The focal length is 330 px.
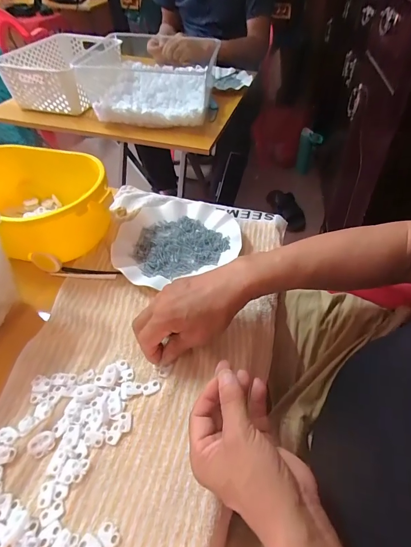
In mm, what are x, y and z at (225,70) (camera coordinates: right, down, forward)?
(71, -698, 1052)

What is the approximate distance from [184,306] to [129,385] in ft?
0.372

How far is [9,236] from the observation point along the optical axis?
43.8 cm

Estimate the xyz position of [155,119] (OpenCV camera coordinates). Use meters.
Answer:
(-0.115, -0.375, 0.776)

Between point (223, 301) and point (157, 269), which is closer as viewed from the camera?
point (223, 301)

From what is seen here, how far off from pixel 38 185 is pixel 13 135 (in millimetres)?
939

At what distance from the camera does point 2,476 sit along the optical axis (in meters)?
0.345

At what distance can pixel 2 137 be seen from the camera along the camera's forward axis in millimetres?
1328

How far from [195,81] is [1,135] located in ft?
2.831

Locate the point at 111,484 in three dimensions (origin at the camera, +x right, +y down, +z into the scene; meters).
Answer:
(-0.080, 0.188, 0.333)

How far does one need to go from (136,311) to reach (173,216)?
17.9cm

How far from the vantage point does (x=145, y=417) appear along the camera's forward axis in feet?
1.199

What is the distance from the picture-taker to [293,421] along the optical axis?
404mm

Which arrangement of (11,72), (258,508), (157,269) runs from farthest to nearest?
(11,72), (157,269), (258,508)

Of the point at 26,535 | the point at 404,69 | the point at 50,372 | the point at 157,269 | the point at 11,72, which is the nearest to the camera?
the point at 26,535

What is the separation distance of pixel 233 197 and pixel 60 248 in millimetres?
1298

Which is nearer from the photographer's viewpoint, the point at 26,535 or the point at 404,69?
the point at 26,535

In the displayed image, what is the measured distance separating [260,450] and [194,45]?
1.184m

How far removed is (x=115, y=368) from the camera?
1.301 feet

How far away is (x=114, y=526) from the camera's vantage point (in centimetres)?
31.2

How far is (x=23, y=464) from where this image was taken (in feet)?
1.153

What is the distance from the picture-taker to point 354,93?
2.424 feet

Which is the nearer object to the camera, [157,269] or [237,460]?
[237,460]
